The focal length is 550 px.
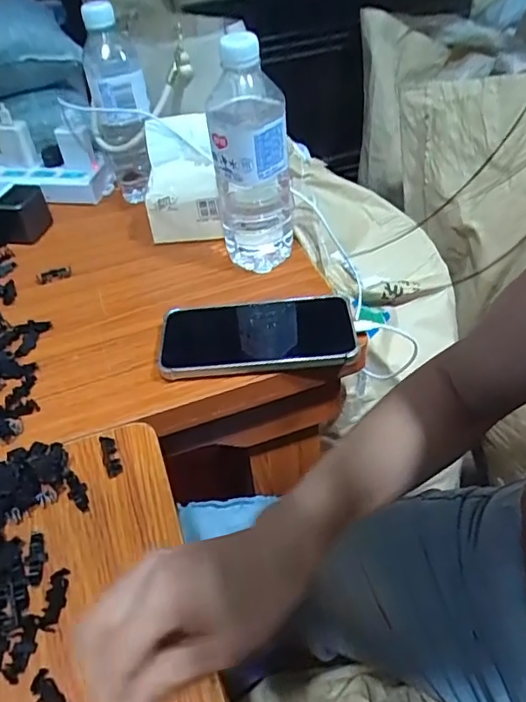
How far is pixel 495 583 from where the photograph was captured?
0.39 metres

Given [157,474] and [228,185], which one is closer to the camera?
[157,474]

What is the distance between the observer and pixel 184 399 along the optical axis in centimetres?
45.0

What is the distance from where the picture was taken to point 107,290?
1.853ft

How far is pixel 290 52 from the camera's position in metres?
1.15

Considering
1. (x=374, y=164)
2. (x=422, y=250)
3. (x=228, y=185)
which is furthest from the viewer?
(x=374, y=164)

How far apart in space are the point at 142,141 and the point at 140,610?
524 millimetres

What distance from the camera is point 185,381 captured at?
0.46m

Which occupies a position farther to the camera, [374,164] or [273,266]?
[374,164]

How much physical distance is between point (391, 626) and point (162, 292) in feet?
1.22

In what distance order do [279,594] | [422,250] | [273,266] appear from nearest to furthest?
1. [279,594]
2. [273,266]
3. [422,250]

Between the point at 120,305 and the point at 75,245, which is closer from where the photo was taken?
the point at 120,305

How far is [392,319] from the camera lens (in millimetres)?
708

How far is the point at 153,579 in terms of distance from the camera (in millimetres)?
256

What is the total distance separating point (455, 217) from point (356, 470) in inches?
27.67

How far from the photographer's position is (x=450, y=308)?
0.73 m

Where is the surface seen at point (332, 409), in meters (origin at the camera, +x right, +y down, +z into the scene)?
(0.070, 0.059, 0.554)

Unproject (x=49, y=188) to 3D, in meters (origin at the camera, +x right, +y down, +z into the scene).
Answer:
(-0.267, -0.203, 0.685)

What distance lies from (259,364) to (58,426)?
0.17 meters

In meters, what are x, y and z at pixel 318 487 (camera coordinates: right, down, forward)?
(0.033, 0.081, 0.324)

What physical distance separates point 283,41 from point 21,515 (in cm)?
115.1

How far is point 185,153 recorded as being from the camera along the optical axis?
0.58 metres

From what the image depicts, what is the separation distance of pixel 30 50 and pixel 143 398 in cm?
139.1
